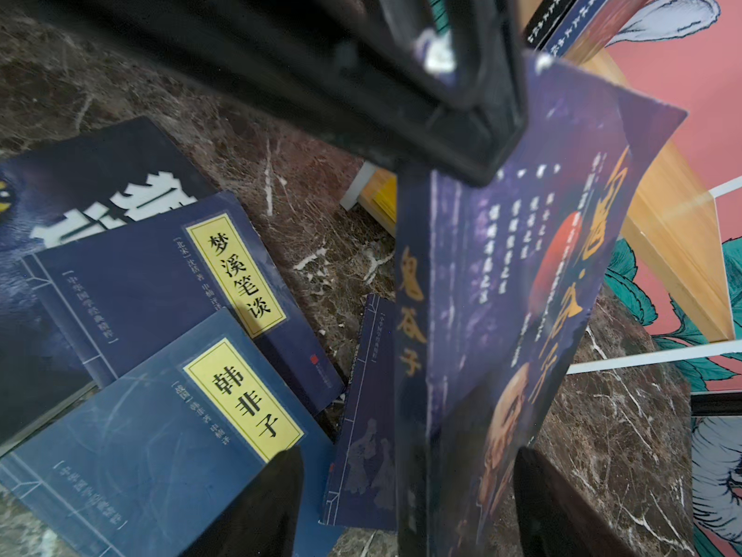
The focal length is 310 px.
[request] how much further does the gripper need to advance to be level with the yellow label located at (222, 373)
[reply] Around 11.0cm
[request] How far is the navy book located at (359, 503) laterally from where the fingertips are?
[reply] Left by 3.5cm
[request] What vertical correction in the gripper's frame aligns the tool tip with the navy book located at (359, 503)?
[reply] Down by 16.9cm
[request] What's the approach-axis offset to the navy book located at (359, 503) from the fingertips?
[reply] Around 9.0cm
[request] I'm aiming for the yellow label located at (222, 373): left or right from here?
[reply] Left
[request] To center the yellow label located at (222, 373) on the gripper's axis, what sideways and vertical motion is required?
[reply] Left by 12.6cm and down by 6.1cm
